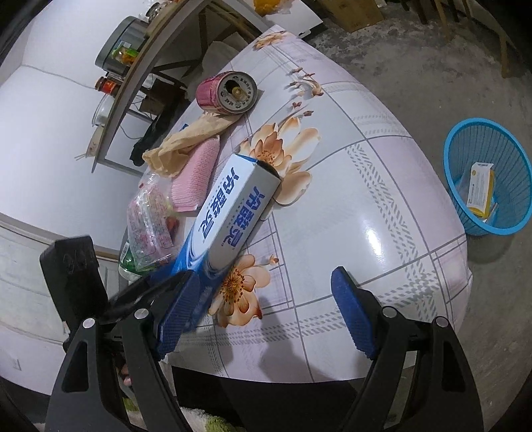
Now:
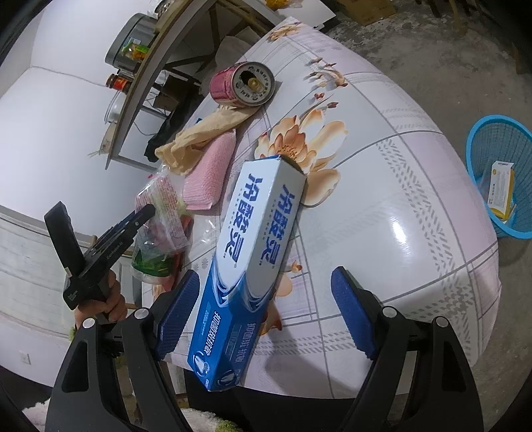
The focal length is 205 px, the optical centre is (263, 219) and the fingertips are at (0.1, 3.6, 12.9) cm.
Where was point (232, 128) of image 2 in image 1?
[216, 134]
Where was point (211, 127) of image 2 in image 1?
[197, 132]
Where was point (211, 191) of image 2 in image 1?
[196, 193]
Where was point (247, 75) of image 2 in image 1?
[231, 84]
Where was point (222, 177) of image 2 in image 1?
[206, 180]
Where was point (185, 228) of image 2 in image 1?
[170, 229]
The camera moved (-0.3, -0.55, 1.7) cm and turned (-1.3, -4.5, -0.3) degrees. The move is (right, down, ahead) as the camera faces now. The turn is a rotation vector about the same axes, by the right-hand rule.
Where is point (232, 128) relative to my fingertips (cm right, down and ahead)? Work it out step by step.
In image 1: (216, 134)
Lens distortion: small
With the camera's turn undone = (216, 134) rotated by (1.3, 4.5, 0.3) degrees = (233, 130)
Shift in y = 130 - 128 = 2 px, too small to triangulate
Depth by eye: about 24.7 cm
Right of the camera: about -4.0 cm
Down from the camera: about -11.9 cm
From the fingertips = (right, down, depth) - fingertips = (-4.0, -11.9, 24.7) - (0.1, 3.6, 12.9) = (-4.1, -15.5, 11.8) cm
Between the fingers? no
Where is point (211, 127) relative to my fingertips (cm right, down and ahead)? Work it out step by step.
In image 1: (197, 132)
Lens distortion: too large to triangulate
Depth by eye: about 24.0 cm
Right of the camera: about -6.6 cm
Down from the camera: about -11.9 cm
From the fingertips = (right, down, depth) - fingertips = (-6.6, -11.9, 24.0) - (0.1, 3.6, 12.9) = (-6.7, -15.5, 11.1) cm
Between the fingers? no
